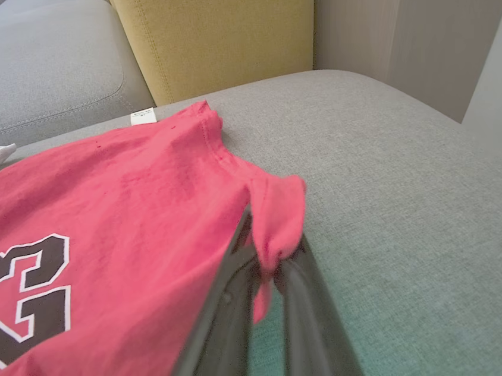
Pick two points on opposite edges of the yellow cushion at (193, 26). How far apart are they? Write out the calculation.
True size: about 31.1 cm
Opposite edges: (124, 26), (312, 26)
Size in the image = 312 - 124 = 188 px
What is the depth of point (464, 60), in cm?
50.7
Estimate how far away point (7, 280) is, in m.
0.178
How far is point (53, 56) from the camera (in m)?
0.600
